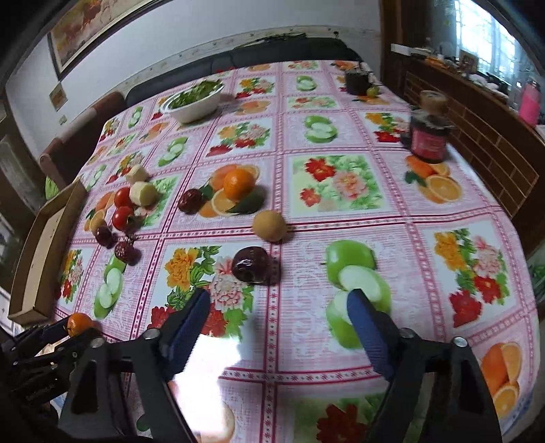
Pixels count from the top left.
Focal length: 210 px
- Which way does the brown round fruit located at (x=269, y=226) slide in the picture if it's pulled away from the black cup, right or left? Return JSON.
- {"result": "left"}
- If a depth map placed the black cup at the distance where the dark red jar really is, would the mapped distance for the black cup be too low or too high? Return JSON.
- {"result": "too low"}
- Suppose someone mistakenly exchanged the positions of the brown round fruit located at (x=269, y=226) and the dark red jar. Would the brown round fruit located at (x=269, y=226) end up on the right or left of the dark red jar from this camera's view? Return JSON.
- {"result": "right"}
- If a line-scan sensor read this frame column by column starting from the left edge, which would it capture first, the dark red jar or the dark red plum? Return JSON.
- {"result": "the dark red plum"}
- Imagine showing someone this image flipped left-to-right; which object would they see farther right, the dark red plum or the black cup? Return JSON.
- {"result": "the dark red plum"}
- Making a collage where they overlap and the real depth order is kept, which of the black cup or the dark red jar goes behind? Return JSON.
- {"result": "the black cup"}
